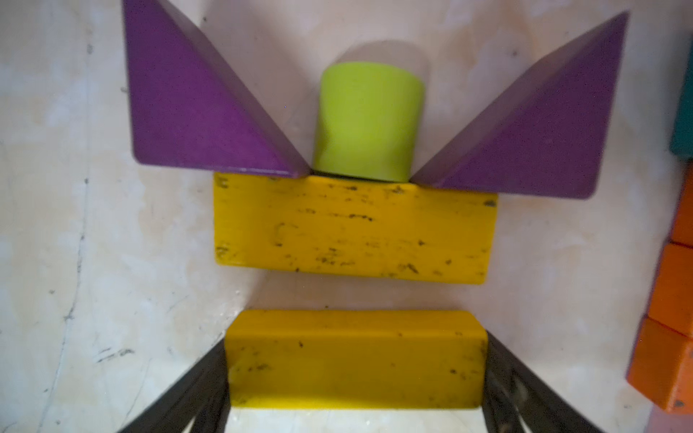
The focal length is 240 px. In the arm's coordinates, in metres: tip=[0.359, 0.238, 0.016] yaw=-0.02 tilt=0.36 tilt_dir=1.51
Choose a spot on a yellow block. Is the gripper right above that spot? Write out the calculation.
Yellow block: at (353, 359)
Going straight down, the gripper lands at: (347, 353)
Error right in the picture: about 0.002 m
Error up in the picture: about 0.007 m (measured parallel to the ground, though from here the point appears below the landing spot)
Picture right, in the arm's axes = (cos(yaw), sin(yaw)) = (cos(-0.02), sin(-0.02)) = (1.000, -0.020)
Picture up, in the arm's axes = (-sin(yaw), cos(yaw)) = (0.020, 1.000)
Move = error right * picture right + error up * picture up = 0.002 * (1.000, -0.020) + 0.007 * (0.020, 1.000) = (0.002, 0.007) m
Target = tip + move = (0.359, 0.238) + (0.002, 0.007) = (0.361, 0.245) m
Length of the move = sqrt(0.002^2 + 0.007^2) = 0.007 m
Lined up (within 0.02 m)? 0.007 < 0.02, so yes
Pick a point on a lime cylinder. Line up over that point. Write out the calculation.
Lime cylinder: at (367, 119)
Going straight down, the gripper lands at: (347, 353)
Error right in the picture: about 0.004 m
Error up in the picture: about 0.079 m
Picture right, in the arm's axes = (cos(yaw), sin(yaw)) = (cos(-0.02), sin(-0.02)) = (1.000, -0.020)
Picture up, in the arm's axes = (-sin(yaw), cos(yaw)) = (0.020, 1.000)
Move = error right * picture right + error up * picture up = 0.004 * (1.000, -0.020) + 0.079 * (0.020, 1.000) = (0.006, 0.079) m
Target = tip + move = (0.359, 0.238) + (0.006, 0.079) = (0.365, 0.317) m
Length of the move = sqrt(0.006^2 + 0.079^2) = 0.079 m
Already lined up (within 0.02 m)? 0.079 >= 0.02, so no
